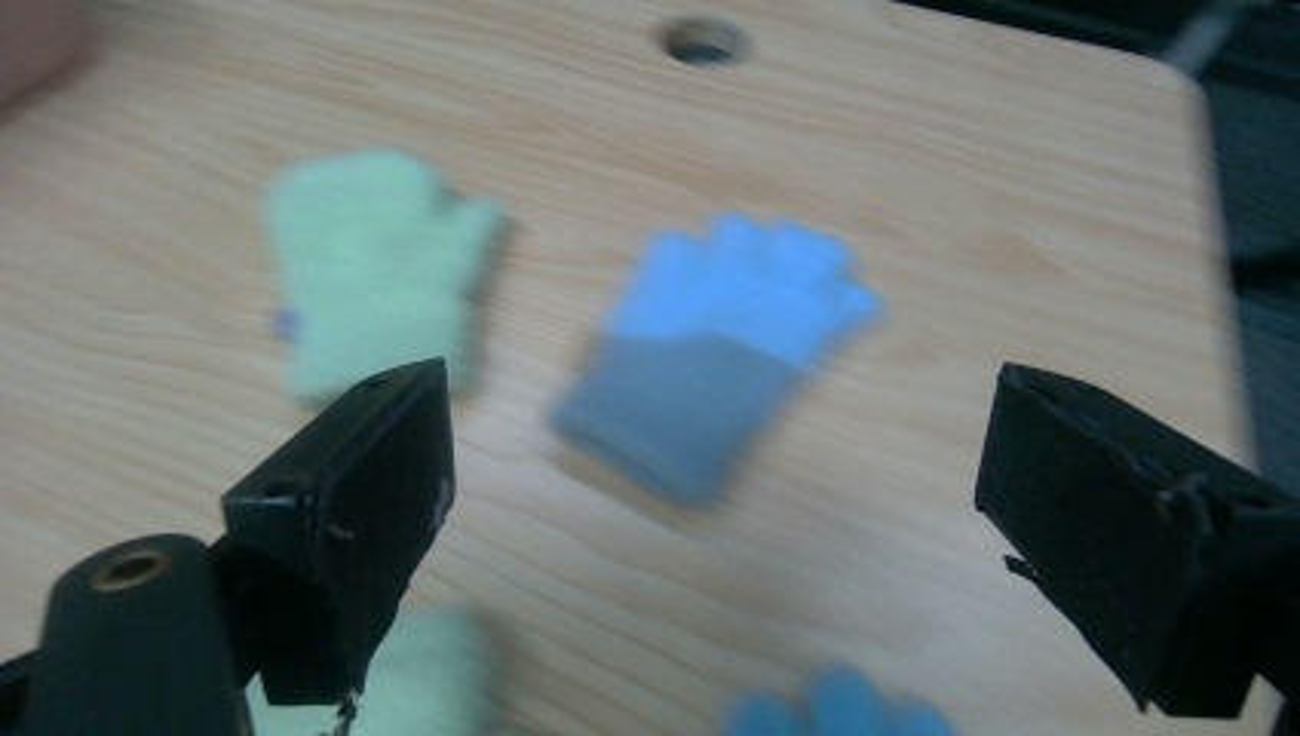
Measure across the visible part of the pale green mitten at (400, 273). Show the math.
Physical span ≈ 8.0 cm
Opposite edges: (276, 284), (502, 265)
Span in the image = sqrt((502 - 276)^2 + (284 - 265)^2) = 227 px
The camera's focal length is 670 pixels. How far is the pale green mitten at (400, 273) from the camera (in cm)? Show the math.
Depth = focal length * physical span / span in the image = 670 * 8.0 / 227 = 23.6 cm
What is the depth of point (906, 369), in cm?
24.0
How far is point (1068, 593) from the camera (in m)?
0.076
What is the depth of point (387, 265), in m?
0.237
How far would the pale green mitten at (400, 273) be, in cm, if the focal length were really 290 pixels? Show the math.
Depth = focal length * physical span / span in the image = 290 * 8.0 / 227 = 10.2 cm
